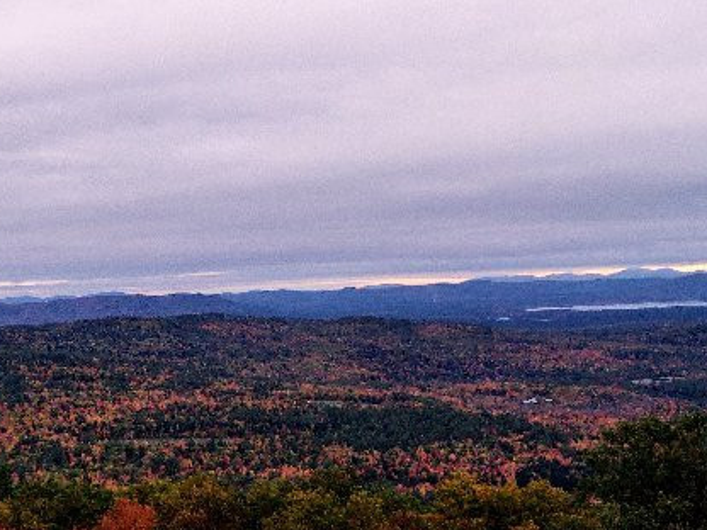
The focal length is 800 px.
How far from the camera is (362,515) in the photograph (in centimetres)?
4161

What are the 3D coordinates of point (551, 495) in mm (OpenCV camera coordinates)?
(9149, 10353, 38343)

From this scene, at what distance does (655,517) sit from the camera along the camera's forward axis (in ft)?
122

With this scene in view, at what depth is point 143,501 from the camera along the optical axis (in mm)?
51574

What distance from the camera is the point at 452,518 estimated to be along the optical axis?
3892 centimetres

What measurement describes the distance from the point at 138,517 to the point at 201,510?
135 inches

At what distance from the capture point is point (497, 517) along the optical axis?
124ft

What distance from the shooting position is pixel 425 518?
139 feet

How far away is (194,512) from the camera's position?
46304mm

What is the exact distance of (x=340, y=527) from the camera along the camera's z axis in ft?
133

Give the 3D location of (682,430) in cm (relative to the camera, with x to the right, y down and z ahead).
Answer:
(1516, 746, 3776)

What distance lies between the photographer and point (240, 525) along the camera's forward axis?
46.2 m

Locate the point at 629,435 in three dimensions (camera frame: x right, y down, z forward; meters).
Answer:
(12.93, 7.80, 38.42)
